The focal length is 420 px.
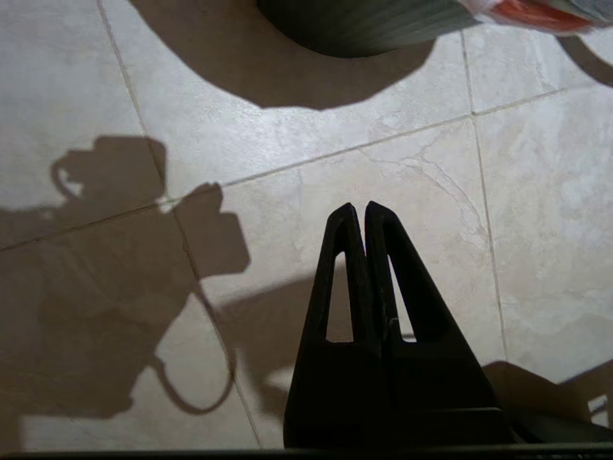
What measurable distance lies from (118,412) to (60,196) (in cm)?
20.4

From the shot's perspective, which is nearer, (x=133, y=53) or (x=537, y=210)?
(x=133, y=53)

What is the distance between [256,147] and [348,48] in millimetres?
113

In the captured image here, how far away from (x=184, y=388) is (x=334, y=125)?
28.7cm

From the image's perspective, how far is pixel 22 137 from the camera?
1.063 ft

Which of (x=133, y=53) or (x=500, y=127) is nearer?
(x=133, y=53)

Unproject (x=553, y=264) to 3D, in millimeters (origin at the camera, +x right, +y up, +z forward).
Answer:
(293, -40, 479)

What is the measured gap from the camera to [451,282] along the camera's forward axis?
44.8 cm

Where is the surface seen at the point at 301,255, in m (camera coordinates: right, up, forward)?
(-0.006, -0.024, 0.399)

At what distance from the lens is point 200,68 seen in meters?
0.344

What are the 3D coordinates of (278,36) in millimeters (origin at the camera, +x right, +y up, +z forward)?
(-24, 164, 353)

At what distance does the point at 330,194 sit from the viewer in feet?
1.290

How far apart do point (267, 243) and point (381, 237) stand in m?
0.293

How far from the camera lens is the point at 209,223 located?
1.218 ft

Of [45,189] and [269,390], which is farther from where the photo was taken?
[269,390]

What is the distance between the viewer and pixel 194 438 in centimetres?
41.4

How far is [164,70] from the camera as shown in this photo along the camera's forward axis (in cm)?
33.8

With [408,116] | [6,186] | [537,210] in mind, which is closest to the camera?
[6,186]

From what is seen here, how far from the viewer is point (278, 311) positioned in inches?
15.99

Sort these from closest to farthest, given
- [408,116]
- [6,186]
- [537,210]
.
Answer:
[6,186] → [408,116] → [537,210]

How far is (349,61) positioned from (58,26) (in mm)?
229

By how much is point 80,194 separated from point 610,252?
1.915ft

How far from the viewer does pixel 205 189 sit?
14.36 inches
